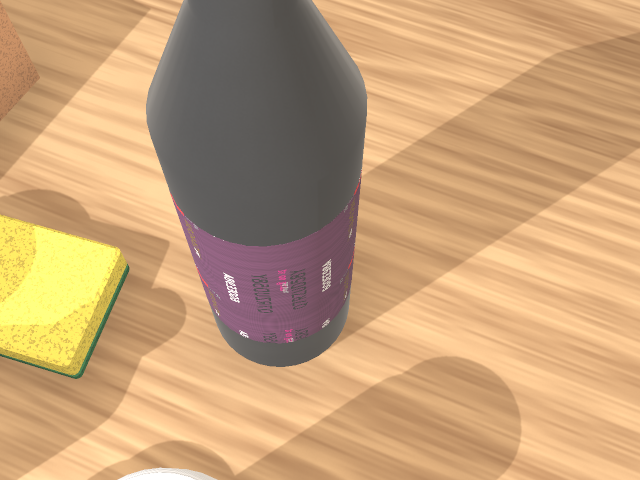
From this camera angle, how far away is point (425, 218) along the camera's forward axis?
455 millimetres

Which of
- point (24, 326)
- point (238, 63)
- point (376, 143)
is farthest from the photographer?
point (376, 143)

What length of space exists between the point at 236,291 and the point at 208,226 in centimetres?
5.6

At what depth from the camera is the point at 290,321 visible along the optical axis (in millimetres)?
354

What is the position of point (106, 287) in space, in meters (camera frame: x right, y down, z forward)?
(-0.114, 0.025, 0.412)

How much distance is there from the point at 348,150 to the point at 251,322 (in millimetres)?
129

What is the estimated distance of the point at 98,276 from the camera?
0.411 meters

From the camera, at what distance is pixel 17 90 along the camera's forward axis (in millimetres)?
486

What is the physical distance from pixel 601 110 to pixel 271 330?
268 mm

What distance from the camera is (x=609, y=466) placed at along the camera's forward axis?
39.2cm

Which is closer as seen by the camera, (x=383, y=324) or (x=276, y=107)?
(x=276, y=107)

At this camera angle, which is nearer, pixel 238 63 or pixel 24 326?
pixel 238 63

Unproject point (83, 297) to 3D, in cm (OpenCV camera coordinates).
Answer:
(-12.4, 3.0, 40.5)

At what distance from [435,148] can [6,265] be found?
257 mm

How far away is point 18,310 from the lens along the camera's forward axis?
15.83 inches

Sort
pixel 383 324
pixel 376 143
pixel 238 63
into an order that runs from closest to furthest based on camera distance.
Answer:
pixel 238 63 → pixel 383 324 → pixel 376 143

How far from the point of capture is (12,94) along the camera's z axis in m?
0.484

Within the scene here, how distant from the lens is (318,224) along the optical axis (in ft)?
0.914

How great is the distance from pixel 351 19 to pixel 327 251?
0.873 ft

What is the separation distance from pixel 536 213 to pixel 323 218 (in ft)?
0.719

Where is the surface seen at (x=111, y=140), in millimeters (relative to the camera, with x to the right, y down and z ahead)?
(-130, -62, 479)

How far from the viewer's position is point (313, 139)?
0.241 m
